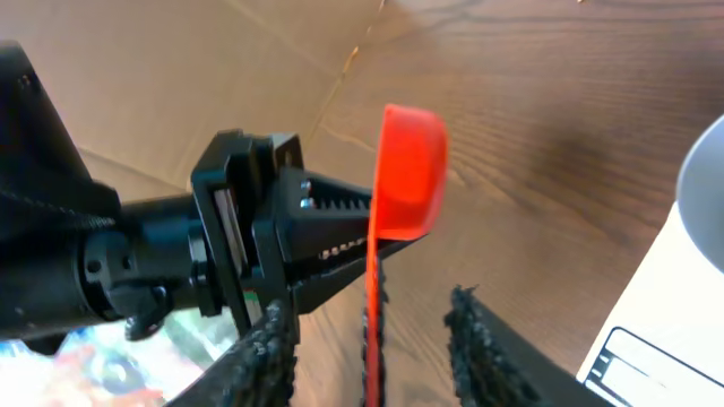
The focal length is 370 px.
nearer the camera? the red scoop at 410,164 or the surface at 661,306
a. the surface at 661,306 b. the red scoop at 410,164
b
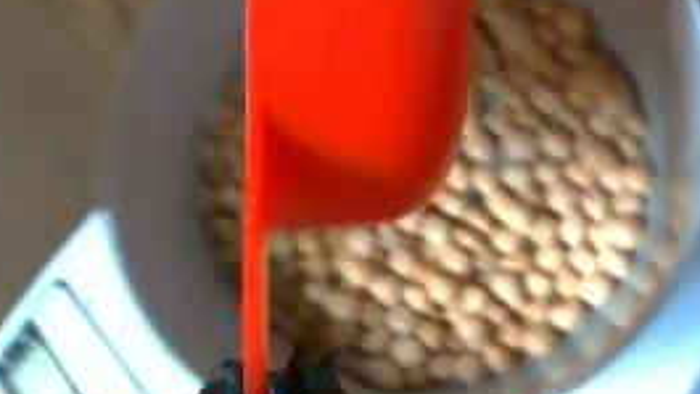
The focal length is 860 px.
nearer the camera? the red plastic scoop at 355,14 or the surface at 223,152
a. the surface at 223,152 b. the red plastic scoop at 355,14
b
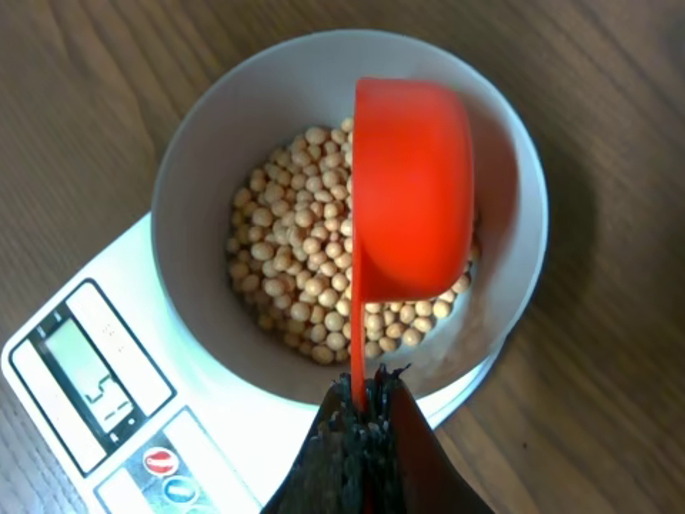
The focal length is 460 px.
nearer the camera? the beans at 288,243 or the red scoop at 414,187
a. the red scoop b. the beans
a
